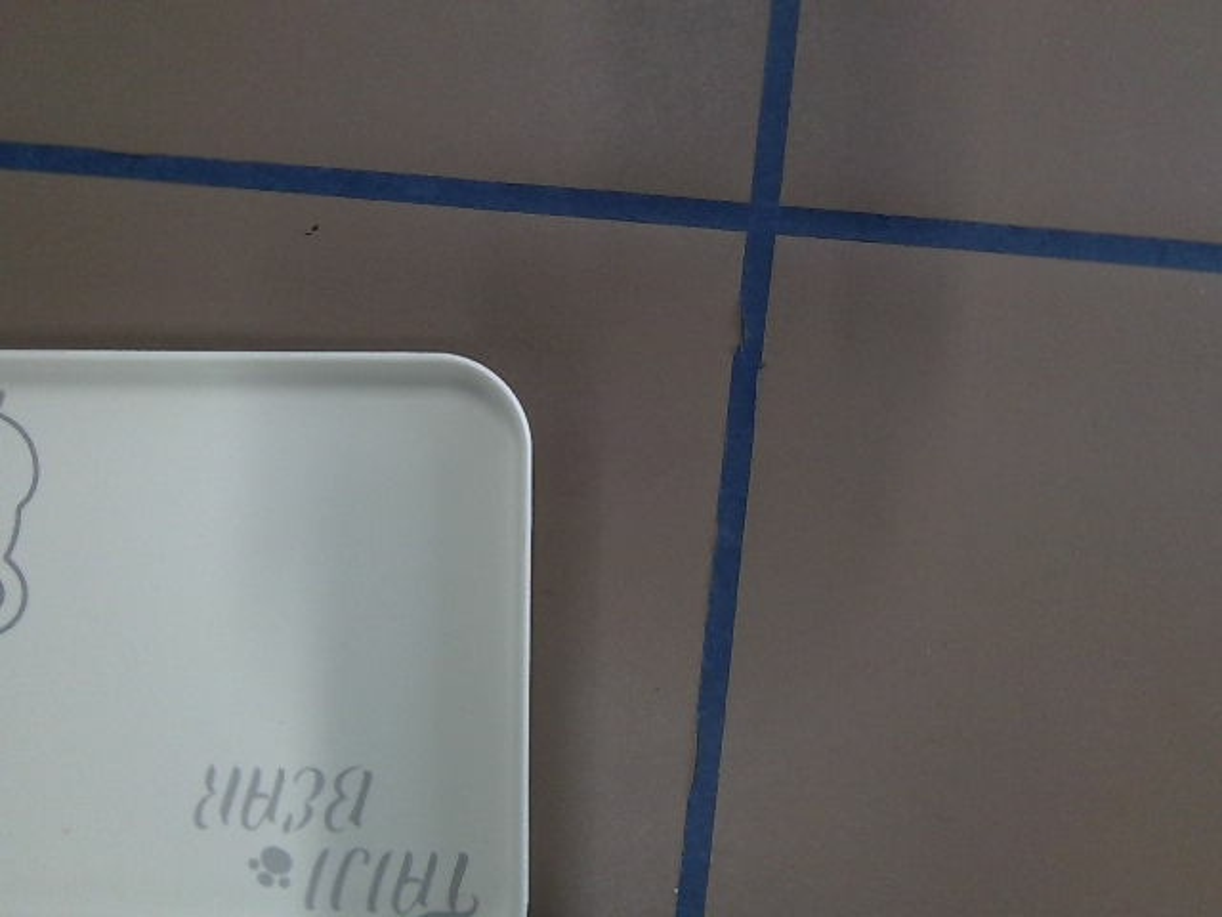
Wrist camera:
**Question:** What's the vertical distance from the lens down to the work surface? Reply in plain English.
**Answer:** It's 12.4 inches up.

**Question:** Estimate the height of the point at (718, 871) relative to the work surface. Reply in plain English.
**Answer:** Its height is 0.0 inches.

